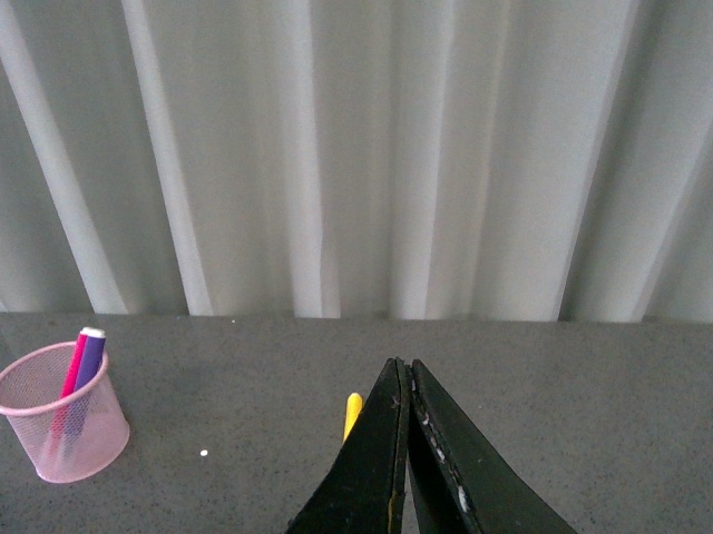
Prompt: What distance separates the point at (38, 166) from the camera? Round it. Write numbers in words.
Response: Fifty-seven centimetres.

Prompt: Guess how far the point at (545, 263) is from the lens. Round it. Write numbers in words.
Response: Fifty-nine centimetres.

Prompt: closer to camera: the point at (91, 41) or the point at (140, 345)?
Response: The point at (91, 41).

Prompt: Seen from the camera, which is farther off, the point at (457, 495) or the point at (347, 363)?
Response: The point at (347, 363).

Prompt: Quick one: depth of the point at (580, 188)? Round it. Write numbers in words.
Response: Fifty-two centimetres.

